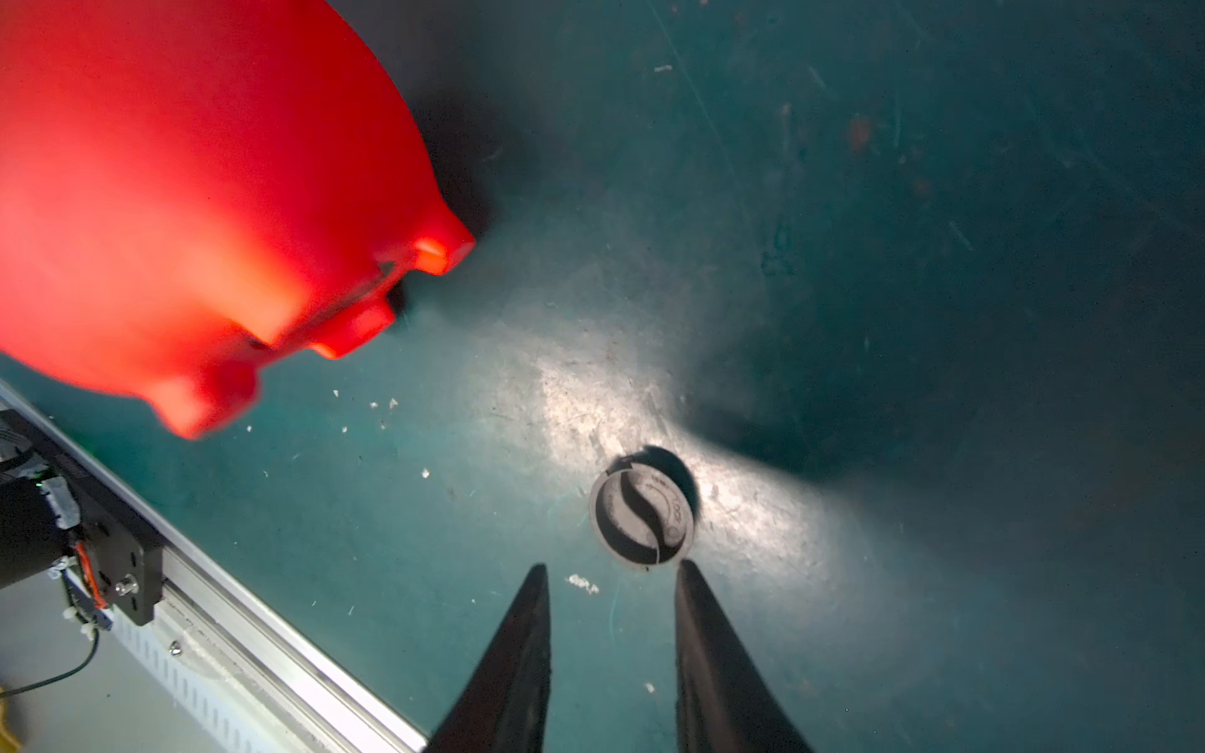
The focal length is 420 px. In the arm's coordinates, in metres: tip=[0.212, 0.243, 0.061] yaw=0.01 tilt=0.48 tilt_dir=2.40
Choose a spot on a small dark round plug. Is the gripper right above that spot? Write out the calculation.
Small dark round plug: at (641, 516)
Going straight down, the gripper lands at: (658, 493)
Error right in the image ≈ -0.005 m
Error up in the image ≈ -0.009 m
Image right, in the arm's axes = (cos(yaw), sin(yaw)) = (cos(0.01), sin(0.01)) = (1.000, 0.010)
Image up, in the arm's axes = (-sin(yaw), cos(yaw)) = (-0.010, 1.000)
Move = error right × image right + error up × image up = -0.005 × (1.000, 0.010) + (-0.009) × (-0.010, 1.000) = (-0.005, -0.009) m
Goal = tip + move = (0.212, 0.243) + (-0.005, -0.009) = (0.207, 0.234) m
Distance to move = √((-0.005)² + (-0.009)²) = 0.010 m
Lined up (within 0.02 m)? 0.010 < 0.02, so yes
